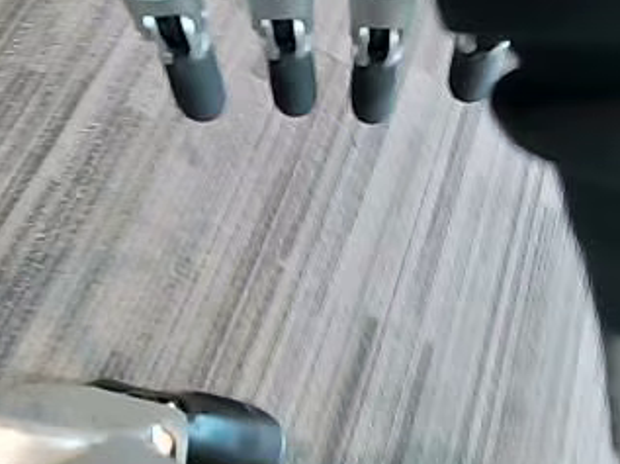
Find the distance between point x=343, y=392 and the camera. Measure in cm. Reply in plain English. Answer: The camera is separated from point x=343, y=392 by 60.9 cm.
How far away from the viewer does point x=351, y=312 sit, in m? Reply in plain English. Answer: Point x=351, y=312 has a depth from the camera of 0.621 m.
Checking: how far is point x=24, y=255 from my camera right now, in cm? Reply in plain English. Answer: From where the picture was taken, point x=24, y=255 is about 56.0 cm away.
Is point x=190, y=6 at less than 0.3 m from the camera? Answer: Yes.
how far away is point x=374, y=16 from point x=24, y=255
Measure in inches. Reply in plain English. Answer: The segment joining point x=24, y=255 and point x=374, y=16 has a length of 19.9 in.
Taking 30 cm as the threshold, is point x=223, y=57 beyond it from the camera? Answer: Yes.
